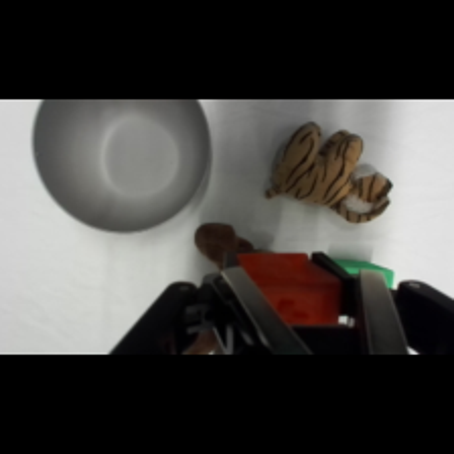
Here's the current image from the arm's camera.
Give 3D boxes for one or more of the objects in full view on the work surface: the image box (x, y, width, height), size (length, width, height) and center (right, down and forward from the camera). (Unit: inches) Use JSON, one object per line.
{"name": "tiger plush toy", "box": [268, 124, 125, 99], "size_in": [4.7, 3.2, 3.0], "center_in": [4.5, -2.3, 10.7]}

